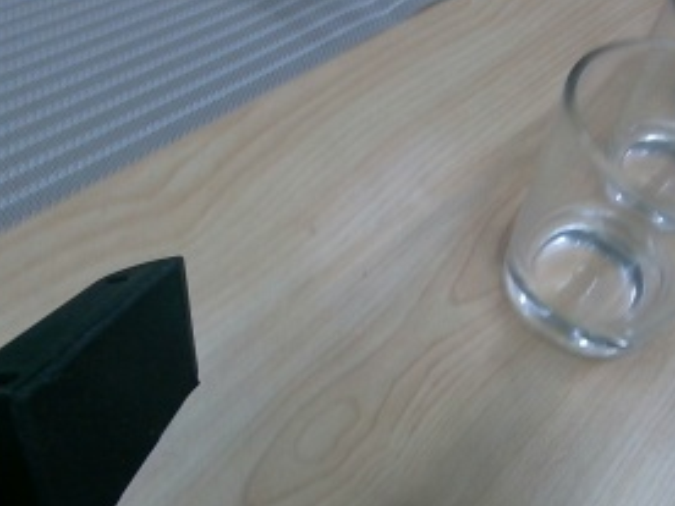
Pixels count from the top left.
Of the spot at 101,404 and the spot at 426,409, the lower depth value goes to the spot at 101,404.
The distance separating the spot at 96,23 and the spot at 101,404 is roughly 27.5 cm.
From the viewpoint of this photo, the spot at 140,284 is 8.1 cm away.
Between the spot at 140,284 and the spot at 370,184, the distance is 15.9 cm.
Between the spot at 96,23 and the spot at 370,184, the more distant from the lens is the spot at 96,23.
